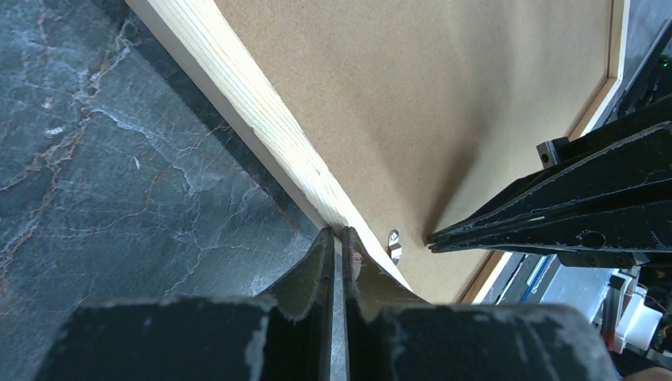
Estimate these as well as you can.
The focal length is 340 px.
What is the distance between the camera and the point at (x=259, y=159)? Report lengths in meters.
The camera is 0.133 meters from the point at (x=259, y=159).

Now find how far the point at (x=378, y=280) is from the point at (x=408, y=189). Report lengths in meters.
I'd say 0.105 meters.

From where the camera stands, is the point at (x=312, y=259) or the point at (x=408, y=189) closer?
Should be the point at (x=312, y=259).

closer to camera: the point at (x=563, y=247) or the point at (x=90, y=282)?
The point at (x=90, y=282) is the nearer one.

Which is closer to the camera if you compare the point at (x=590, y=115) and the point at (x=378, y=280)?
It's the point at (x=378, y=280).

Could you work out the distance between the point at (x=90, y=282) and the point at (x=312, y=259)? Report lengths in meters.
Somewhere around 0.073 meters.

